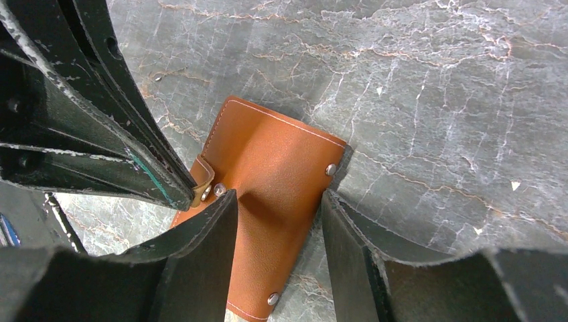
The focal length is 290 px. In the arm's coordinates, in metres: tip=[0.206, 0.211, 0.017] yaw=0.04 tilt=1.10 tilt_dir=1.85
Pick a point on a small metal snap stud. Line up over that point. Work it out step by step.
Small metal snap stud: at (332, 168)
Spot straight below the gripper: (279, 194)
Error right in the picture ≈ 0.026 m
Error up in the picture ≈ 0.013 m
Picture right, in the arm's axes = (cos(yaw), sin(yaw)) = (cos(0.04), sin(0.04)) = (0.999, 0.040)
Picture up, in the arm's axes = (-sin(yaw), cos(yaw)) = (-0.040, 0.999)
Move = error right × picture right + error up × picture up = 0.026 × (0.999, 0.040) + 0.013 × (-0.040, 0.999) = (0.025, 0.014) m
Target = tip + move = (0.206, 0.211) + (0.025, 0.014) = (0.231, 0.225) m
Length of the move = √(0.025² + 0.014²) = 0.029 m
Lined up before the move (within 0.02 m)? 0.029 ≥ 0.02, so no
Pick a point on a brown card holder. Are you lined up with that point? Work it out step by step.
Brown card holder: at (268, 157)
Spot straight below the gripper: (279, 194)
Error right in the picture ≈ -0.006 m
Error up in the picture ≈ 0.020 m
Picture right, in the arm's axes = (cos(yaw), sin(yaw)) = (cos(0.04), sin(0.04)) = (0.999, 0.040)
Picture up, in the arm's axes = (-sin(yaw), cos(yaw)) = (-0.040, 0.999)
Move = error right × picture right + error up × picture up = -0.006 × (0.999, 0.040) + 0.020 × (-0.040, 0.999) = (-0.007, 0.020) m
Target = tip + move = (0.206, 0.211) + (-0.007, 0.020) = (0.199, 0.231) m
Length of the move = √((-0.007)² + 0.020²) = 0.021 m
Lined up (within 0.02 m)? 0.021 ≥ 0.02, so no
